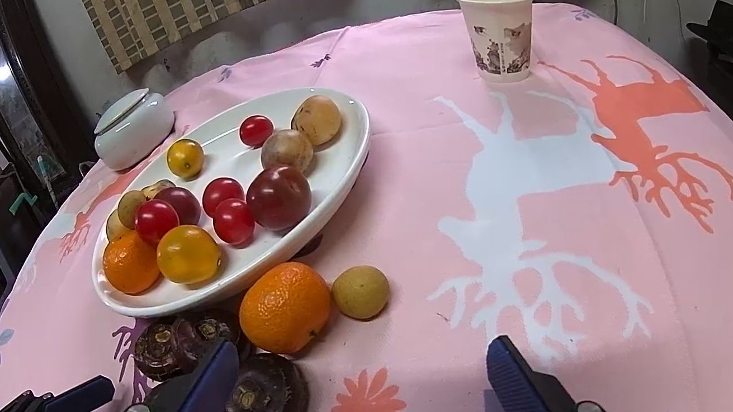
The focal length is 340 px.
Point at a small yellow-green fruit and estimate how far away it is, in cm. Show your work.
Position in the image: (361, 292)
Edge pixels: (340, 313), (382, 272)
Span in pixels = sqrt((382 - 340)**2 + (313 - 272)**2) = 59 px
Physical span ~ 2.8 cm
Distance from the camera = focal length * physical span / span in pixels = 340 * 2.8 / 59 = 16.1 cm
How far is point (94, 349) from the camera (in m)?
0.205
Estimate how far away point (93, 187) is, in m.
0.421
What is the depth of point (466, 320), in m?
0.151
